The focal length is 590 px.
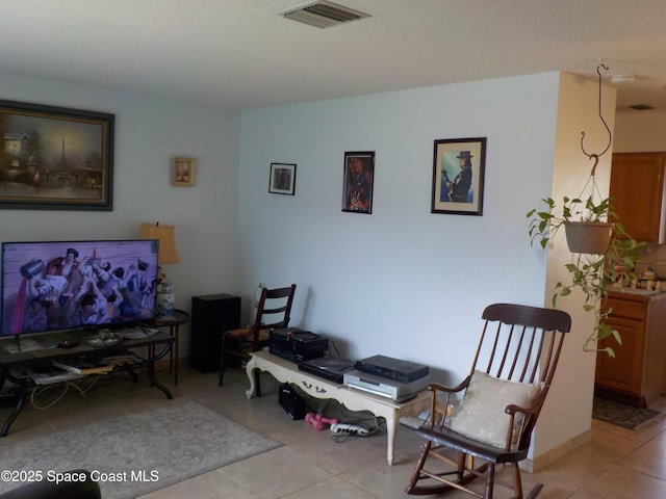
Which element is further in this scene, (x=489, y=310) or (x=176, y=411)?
(x=176, y=411)

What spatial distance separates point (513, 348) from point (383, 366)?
2.62ft

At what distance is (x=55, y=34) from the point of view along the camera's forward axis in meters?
2.96

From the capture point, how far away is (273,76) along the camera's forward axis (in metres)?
3.75

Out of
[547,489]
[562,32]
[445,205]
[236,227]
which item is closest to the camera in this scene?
[562,32]

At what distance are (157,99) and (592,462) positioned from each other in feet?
13.6

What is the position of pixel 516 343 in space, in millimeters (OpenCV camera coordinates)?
(1089, 558, 3471)

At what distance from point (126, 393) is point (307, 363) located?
149 cm

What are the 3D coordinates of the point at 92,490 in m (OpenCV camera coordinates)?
(-0.67, 0.67, 1.62)

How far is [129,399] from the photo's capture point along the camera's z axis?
14.1 ft

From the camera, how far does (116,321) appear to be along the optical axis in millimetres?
4293

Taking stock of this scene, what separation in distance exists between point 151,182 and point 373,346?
228cm

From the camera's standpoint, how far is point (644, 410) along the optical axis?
4512 millimetres

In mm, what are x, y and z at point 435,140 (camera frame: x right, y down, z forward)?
(671, -712, 3832)

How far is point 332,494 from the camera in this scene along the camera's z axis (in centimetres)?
305

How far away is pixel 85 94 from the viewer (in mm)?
4422

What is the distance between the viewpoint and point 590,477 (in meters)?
3.35

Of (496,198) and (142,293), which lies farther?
(142,293)

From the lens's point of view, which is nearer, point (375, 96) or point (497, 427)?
point (497, 427)

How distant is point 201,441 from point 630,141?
13.5 ft

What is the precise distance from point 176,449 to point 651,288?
380 centimetres

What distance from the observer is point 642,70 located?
3.15 m

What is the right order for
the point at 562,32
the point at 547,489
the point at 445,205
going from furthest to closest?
the point at 445,205
the point at 547,489
the point at 562,32
